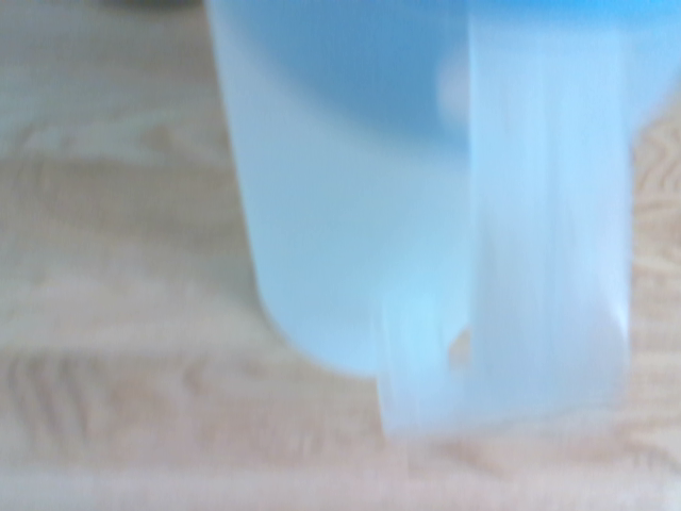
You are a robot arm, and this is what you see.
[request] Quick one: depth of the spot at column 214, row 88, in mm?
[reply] The camera is 367 mm from the spot at column 214, row 88.
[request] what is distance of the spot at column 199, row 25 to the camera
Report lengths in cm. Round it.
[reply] It's roughly 38 cm from the lens.
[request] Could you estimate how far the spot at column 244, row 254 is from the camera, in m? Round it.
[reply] The camera is 0.33 m from the spot at column 244, row 254.
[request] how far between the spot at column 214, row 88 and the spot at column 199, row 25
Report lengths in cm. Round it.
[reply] About 5 cm.
